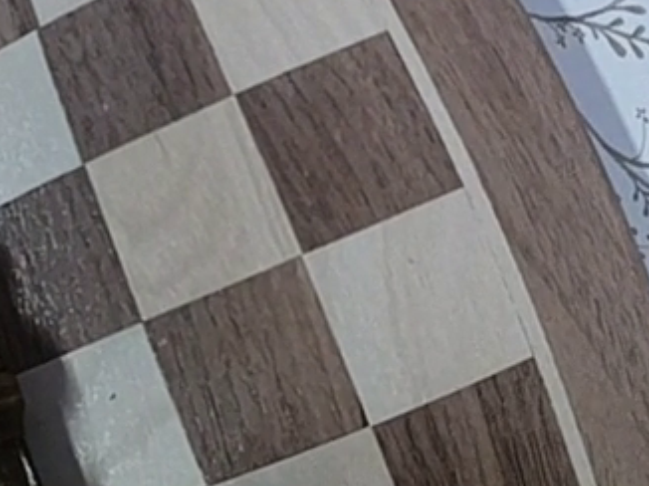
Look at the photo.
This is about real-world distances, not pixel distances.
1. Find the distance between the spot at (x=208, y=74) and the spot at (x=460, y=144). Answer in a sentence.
I'd say 4.6 centimetres.
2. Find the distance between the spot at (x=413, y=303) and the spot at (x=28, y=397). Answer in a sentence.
I'd say 7.0 centimetres.
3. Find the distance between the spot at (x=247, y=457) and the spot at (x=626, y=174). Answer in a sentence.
I'd say 9.7 centimetres.
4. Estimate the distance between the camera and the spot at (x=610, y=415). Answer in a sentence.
The camera is 10.8 centimetres from the spot at (x=610, y=415).
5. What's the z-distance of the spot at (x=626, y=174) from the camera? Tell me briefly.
13.7 centimetres from the camera.
